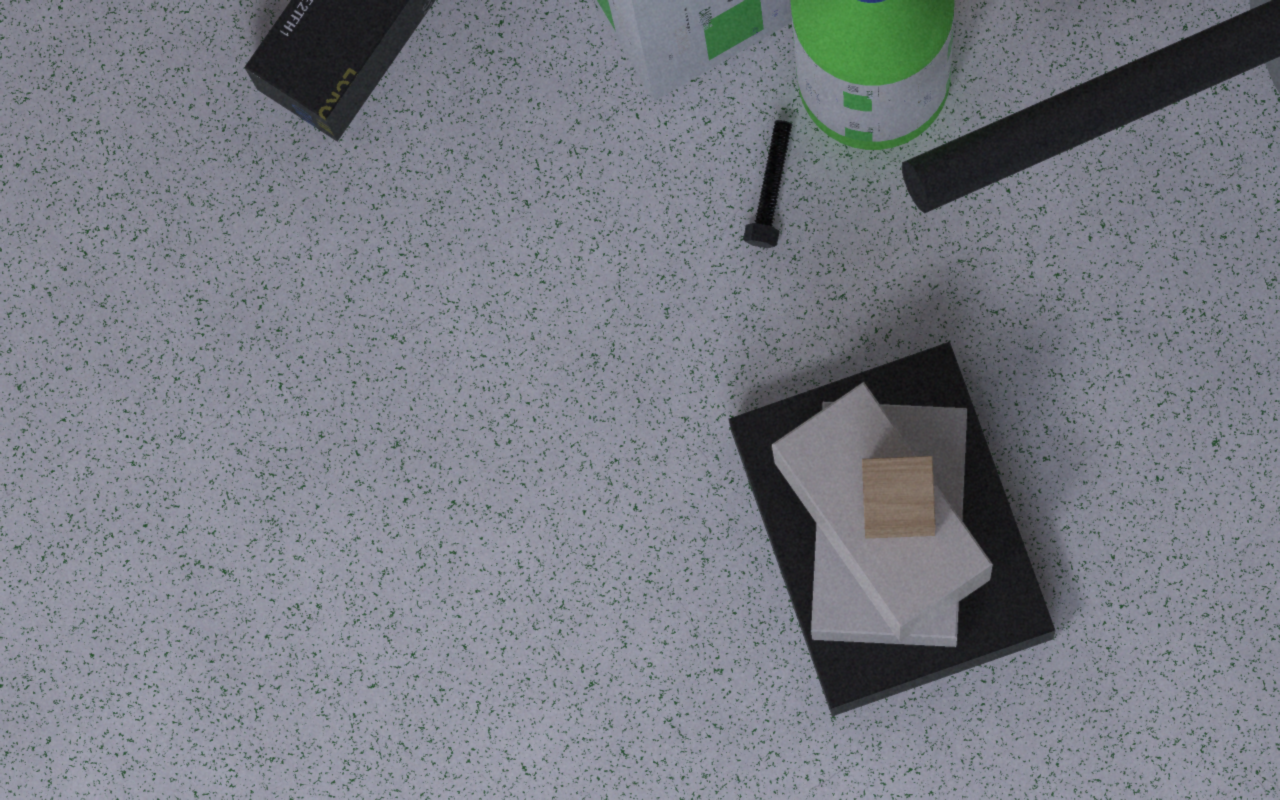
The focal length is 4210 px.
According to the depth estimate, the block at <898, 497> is 1.6 meters from the camera.
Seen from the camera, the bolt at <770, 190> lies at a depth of 1.7 meters.
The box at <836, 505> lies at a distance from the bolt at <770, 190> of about 0.2 meters.
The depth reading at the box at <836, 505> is 1.6 meters.
